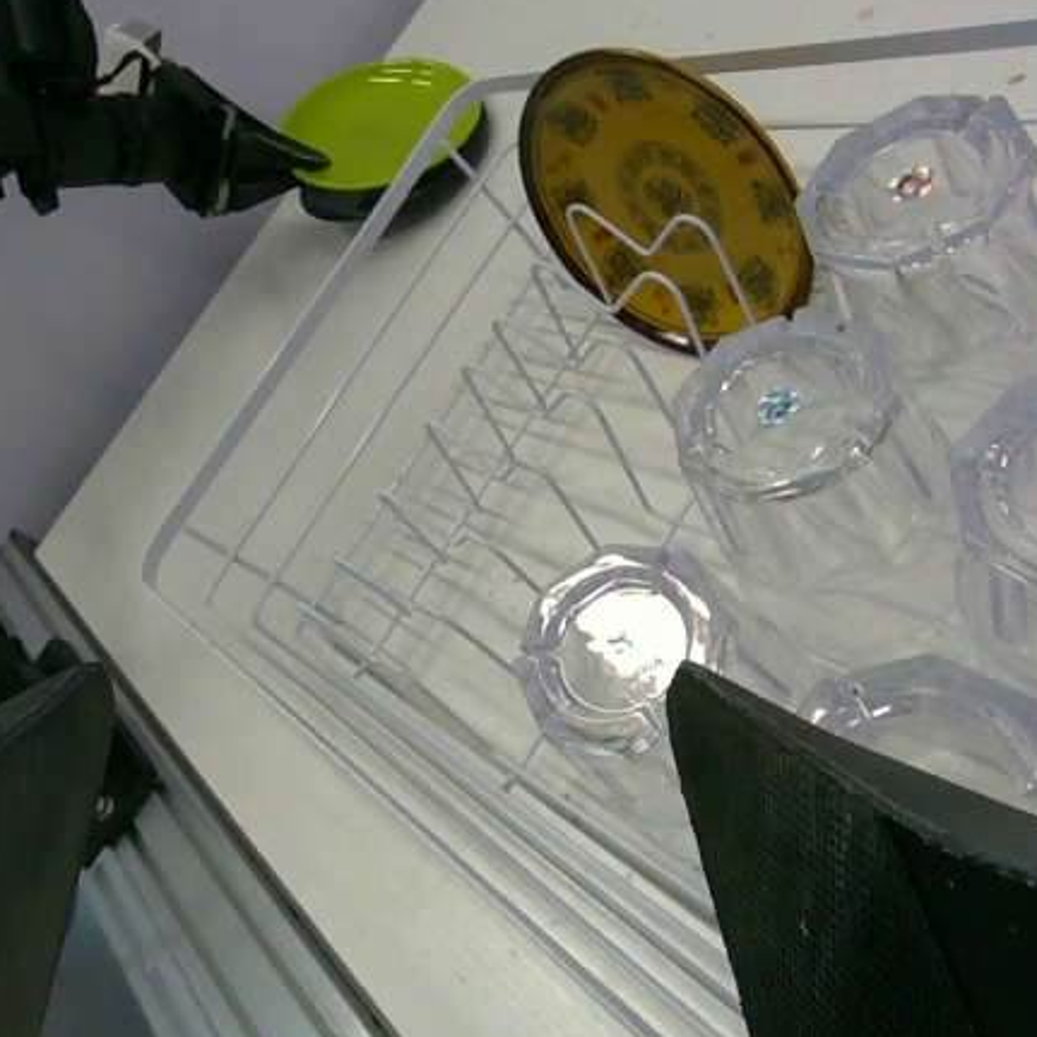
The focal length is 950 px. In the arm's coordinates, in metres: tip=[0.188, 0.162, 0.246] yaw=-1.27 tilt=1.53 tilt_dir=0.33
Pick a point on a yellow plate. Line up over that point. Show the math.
Yellow plate: pixel (662, 164)
Going straight down, the gripper lands at: (852, 941)
Gap right in the picture ≈ 0.033 m, after correcting for the viewing angle (in raw pixels, the point is left of the landing spot)
Gap up in the picture ≈ 0.273 m
Picture right, in the arm's axes = (cos(yaw), sin(yaw)) = (cos(-1.27), sin(-1.27)) = (0.296, -0.955)
Picture up, in the arm's axes = (-sin(yaw), cos(yaw)) = (0.955, 0.296)
Move = gap right * picture right + gap up * picture up = 0.033 * (0.296, -0.955) + 0.273 * (0.955, 0.296) = (0.270, 0.049) m
New position = tip + move = (0.188, 0.162) + (0.270, 0.049) = (0.458, 0.211) m
Length of the move = sqrt(0.270^2 + 0.049^2) = 0.274 m
Lined up before the move (within 0.02 m)? 0.274 >= 0.02, so no
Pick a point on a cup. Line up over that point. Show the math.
Cup: pixel (626, 646)
Going straight down, the gripper lands at: (852, 941)
Gap right in the picture ≈ -0.011 m
Gap up in the picture ≈ 0.062 m
Picture right, in the arm's axes = (cos(yaw), sin(yaw)) = (cos(-1.27), sin(-1.27)) = (0.296, -0.955)
Picture up, in the arm's axes = (-sin(yaw), cos(yaw)) = (0.955, 0.296)
Move = gap right * picture right + gap up * picture up = -0.011 * (0.296, -0.955) + 0.062 * (0.955, 0.296) = (0.056, 0.029) m
New position = tip + move = (0.188, 0.162) + (0.056, 0.029) = (0.244, 0.191) m
Length of the move = sqrt(0.056^2 + 0.029^2) = 0.063 m
Lined up before the move (within 0.02 m)? 0.063 >= 0.02, so no
